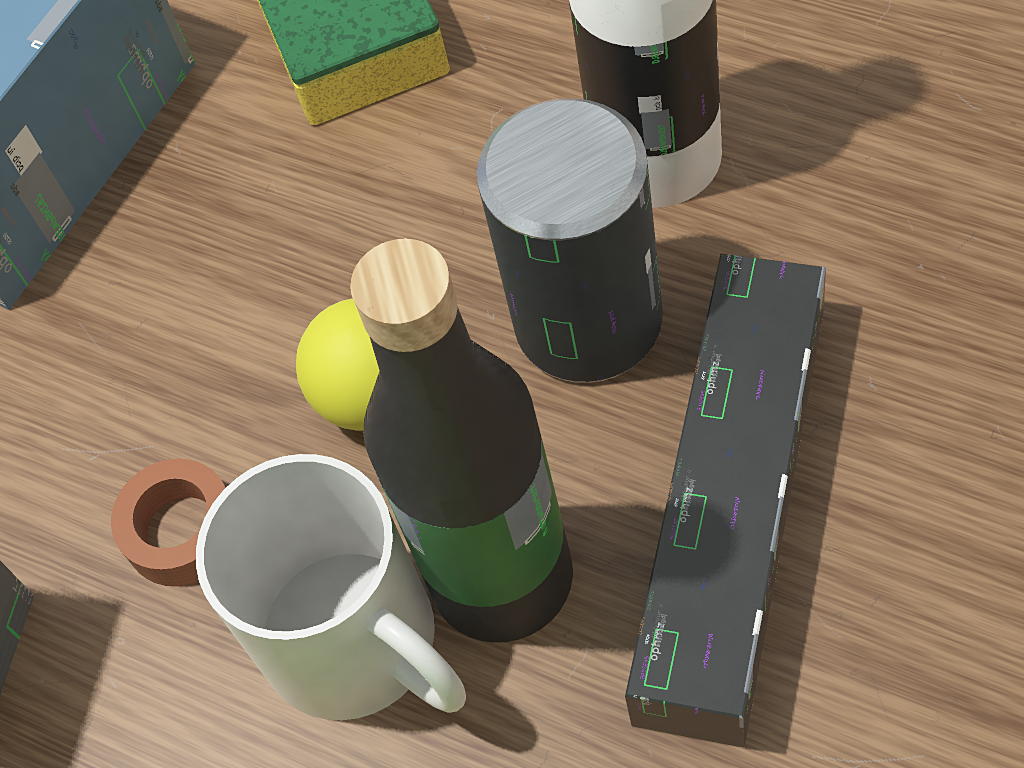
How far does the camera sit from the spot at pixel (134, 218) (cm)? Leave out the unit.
84.5

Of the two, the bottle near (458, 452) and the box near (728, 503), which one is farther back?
box

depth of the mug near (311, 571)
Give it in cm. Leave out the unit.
74.0

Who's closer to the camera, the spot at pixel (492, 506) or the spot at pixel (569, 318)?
spot at pixel (492, 506)

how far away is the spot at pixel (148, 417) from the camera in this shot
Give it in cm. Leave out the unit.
79.1

